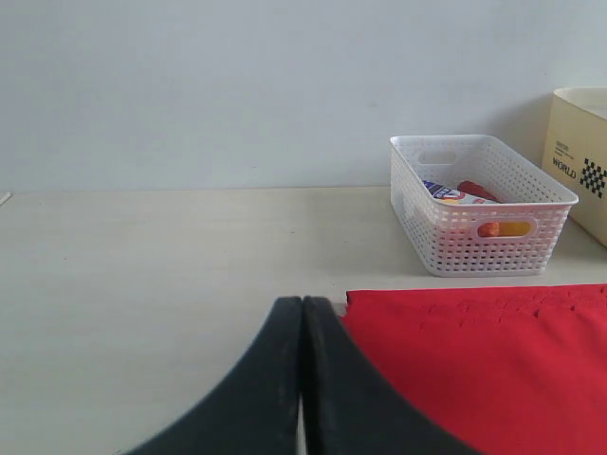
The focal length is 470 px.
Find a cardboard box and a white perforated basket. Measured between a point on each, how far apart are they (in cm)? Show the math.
Cardboard box: pixel (576, 139), depth ≈ 57.5 cm
White perforated basket: pixel (441, 229), depth ≈ 45.4 cm
Offset across the image ≈ 22.4 cm
Depth offset = 57.5 - 45.4 = 12.1 cm
Total distance = √(offset across the image² + depth offset²) = √(22.4² + 12.1²) = 25.5 cm
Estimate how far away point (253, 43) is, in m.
0.580
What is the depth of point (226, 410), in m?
0.068
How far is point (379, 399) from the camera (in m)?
0.073
